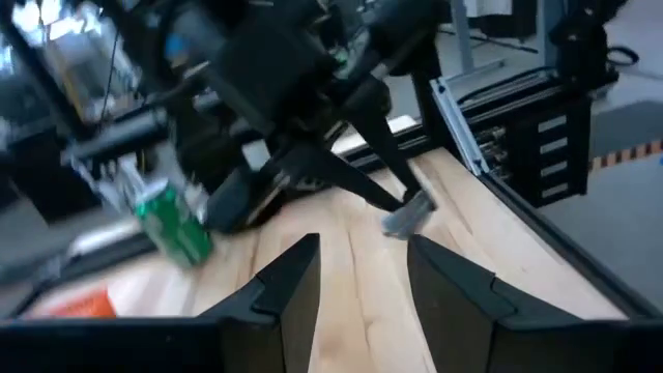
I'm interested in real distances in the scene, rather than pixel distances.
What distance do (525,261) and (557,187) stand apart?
34.7 centimetres

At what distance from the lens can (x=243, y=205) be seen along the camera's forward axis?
203 millimetres

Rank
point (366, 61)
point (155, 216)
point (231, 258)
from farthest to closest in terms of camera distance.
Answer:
point (231, 258) → point (155, 216) → point (366, 61)

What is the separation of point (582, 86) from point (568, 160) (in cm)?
11.6

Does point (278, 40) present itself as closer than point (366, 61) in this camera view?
Yes

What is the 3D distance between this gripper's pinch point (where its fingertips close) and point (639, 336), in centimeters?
7.8

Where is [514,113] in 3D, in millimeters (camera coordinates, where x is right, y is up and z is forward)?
(283, 120, 525)

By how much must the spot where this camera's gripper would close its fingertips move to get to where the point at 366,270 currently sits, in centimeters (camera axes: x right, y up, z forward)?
(2.4, -6.9, 25.3)

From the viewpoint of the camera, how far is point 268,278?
0.241 feet

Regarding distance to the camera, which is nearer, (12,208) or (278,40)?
(278,40)

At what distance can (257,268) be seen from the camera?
1.421ft

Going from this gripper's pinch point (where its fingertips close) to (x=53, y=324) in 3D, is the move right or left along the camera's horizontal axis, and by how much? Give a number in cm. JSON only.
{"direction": "left", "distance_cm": 4.0}

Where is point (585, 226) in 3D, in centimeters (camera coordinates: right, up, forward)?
(99.3, -14.6, 131.2)

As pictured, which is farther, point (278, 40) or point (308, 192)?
point (308, 192)

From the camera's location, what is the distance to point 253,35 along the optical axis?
14.7cm

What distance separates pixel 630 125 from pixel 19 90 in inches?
196.49

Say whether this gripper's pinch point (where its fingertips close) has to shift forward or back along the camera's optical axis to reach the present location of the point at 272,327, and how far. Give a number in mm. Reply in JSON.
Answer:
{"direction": "back", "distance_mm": 56}

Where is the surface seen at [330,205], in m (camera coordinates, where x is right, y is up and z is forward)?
(-0.005, -0.024, 0.497)

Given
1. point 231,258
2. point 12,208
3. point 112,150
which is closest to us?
point 231,258

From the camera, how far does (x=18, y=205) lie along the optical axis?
447.6 cm

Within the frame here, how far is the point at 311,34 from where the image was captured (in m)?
0.152

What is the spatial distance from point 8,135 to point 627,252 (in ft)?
16.451

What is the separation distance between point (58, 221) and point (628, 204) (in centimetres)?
497.8

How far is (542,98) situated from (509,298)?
22.04 inches

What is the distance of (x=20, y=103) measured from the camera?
3.349m

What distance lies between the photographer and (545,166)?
55.2cm

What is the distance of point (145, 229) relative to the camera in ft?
1.468
